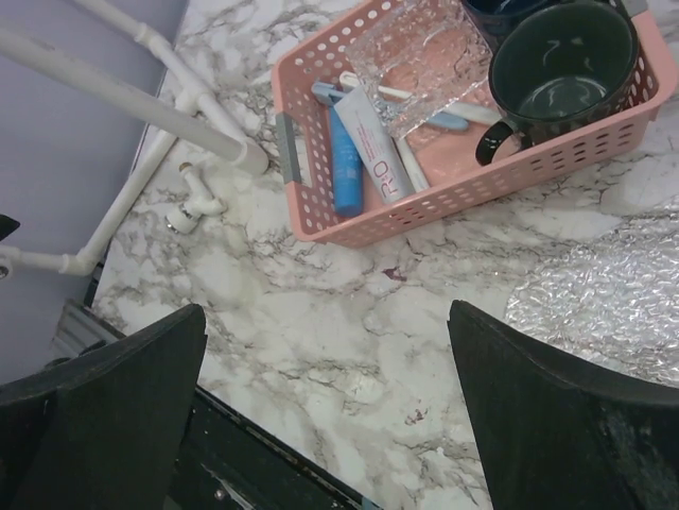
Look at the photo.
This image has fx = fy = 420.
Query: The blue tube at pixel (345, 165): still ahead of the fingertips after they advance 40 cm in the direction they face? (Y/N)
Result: N.
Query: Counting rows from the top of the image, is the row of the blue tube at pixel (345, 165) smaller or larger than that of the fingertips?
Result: Smaller.
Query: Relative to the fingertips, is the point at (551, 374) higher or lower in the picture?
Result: Lower.
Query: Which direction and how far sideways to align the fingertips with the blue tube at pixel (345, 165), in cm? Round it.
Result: right by 1
